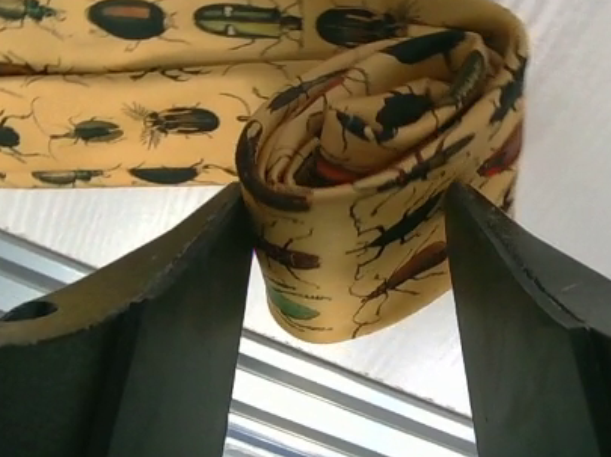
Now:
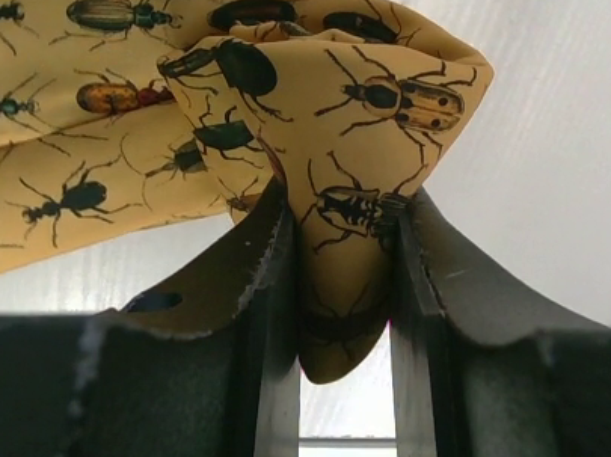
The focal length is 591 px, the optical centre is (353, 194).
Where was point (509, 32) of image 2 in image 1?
out of view
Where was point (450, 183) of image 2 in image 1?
out of view
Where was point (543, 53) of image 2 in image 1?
out of view
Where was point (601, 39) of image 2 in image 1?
out of view
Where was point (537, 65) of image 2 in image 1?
out of view
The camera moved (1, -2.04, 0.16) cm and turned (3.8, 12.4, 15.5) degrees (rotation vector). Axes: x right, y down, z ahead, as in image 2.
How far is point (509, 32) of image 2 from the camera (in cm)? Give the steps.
Same point in image 1: out of view, so can't triangulate
Depth ≈ 19.6 cm
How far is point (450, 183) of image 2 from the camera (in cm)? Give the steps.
Same point in image 1: out of view, so can't triangulate
Depth ≈ 21.1 cm
